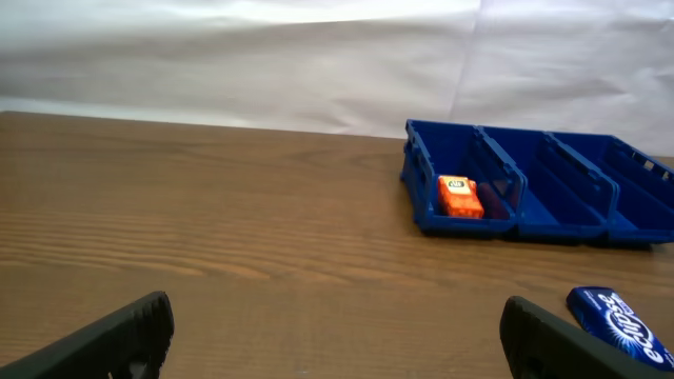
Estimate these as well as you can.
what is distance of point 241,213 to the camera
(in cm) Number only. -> 39.9
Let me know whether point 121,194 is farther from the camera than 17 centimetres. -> Yep
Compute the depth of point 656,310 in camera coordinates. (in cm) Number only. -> 32.0
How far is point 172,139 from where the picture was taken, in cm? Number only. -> 54.9
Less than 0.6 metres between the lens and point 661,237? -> Yep
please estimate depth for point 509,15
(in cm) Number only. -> 50.7
